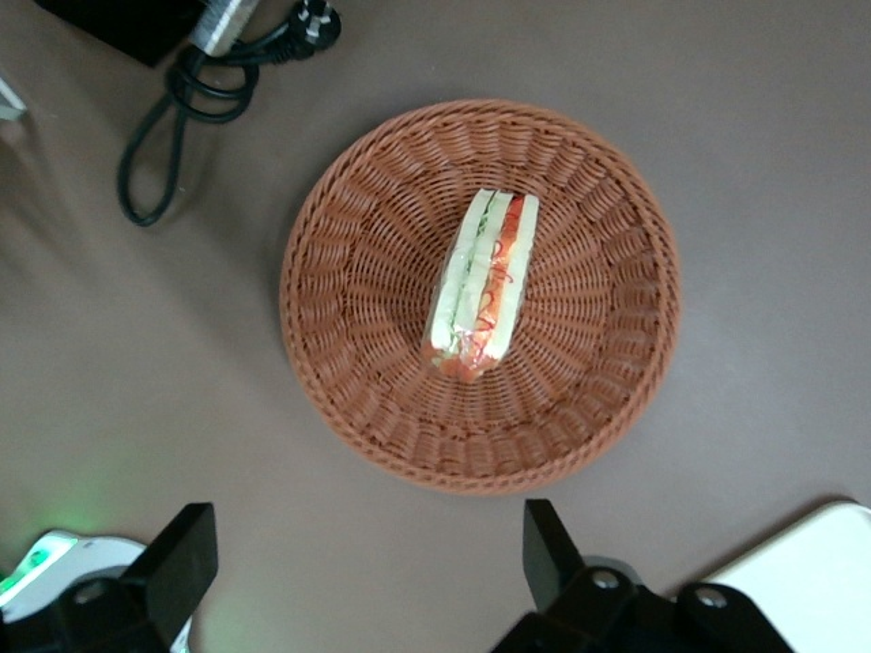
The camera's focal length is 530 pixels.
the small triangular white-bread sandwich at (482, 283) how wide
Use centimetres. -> Roughly 5.3cm
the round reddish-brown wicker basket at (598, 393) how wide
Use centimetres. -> Roughly 29.0cm
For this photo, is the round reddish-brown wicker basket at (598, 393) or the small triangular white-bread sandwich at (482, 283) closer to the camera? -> The small triangular white-bread sandwich
